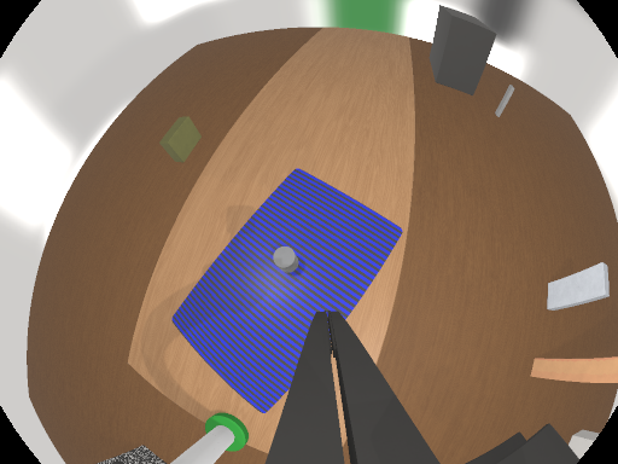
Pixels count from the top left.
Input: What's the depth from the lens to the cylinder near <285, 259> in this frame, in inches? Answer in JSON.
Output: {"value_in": 15.0}
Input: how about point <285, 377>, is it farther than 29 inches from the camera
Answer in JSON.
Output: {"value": false}
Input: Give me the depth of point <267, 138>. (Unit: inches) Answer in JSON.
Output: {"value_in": 22.2}
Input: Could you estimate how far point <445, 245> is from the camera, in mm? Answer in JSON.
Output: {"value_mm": 1198}
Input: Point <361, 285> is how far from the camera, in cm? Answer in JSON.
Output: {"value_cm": 39.0}
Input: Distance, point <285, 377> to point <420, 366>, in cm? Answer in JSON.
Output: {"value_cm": 102.4}
